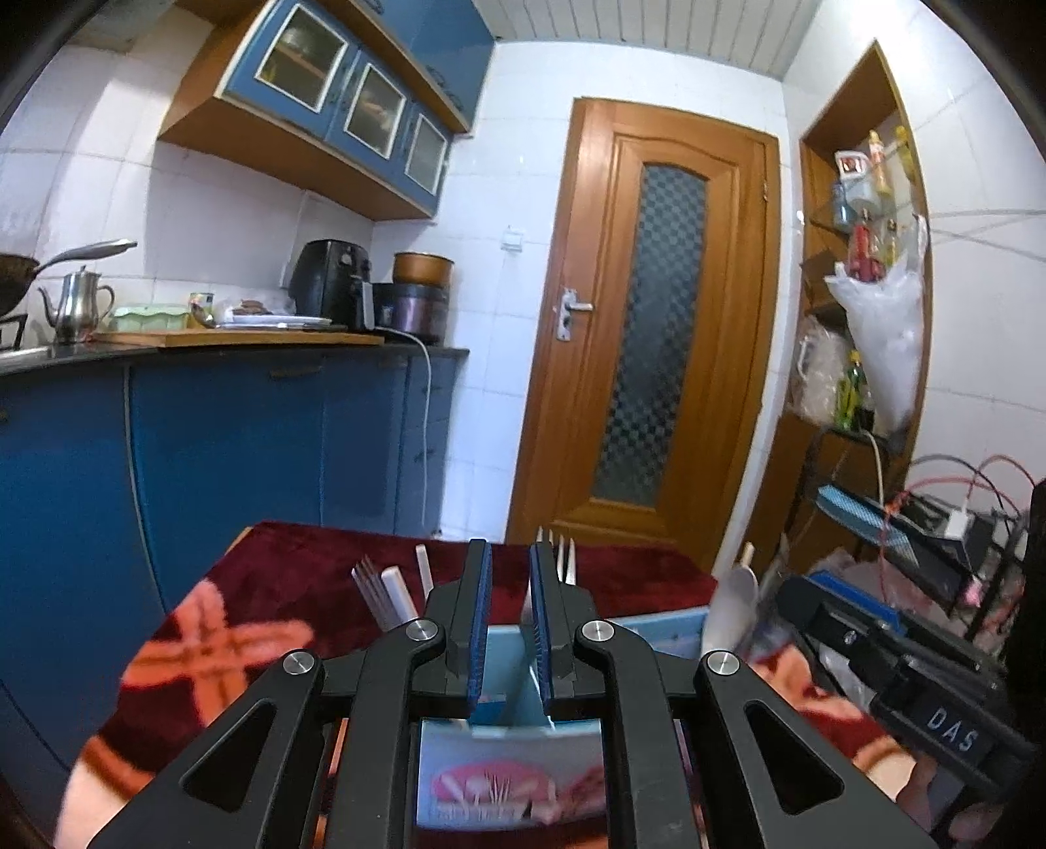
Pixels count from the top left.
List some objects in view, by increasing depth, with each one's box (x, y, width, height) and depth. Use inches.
- metal fork: [352, 556, 47, 76], 5.7 in
- wooden cutting board: [93, 328, 291, 20], 16.5 in
- wooden door: [131, 349, 193, 262], 22.4 in
- white plastic bag: [791, 315, 60, 109], 37.5 in
- black air fryer: [289, 240, 82, 91], 38.1 in
- wooden door: [320, 352, 89, 182], 38.1 in
- brown cooking pot: [392, 252, 62, 35], 50.4 in
- wooden door: [508, 100, 271, 469], 52.6 in

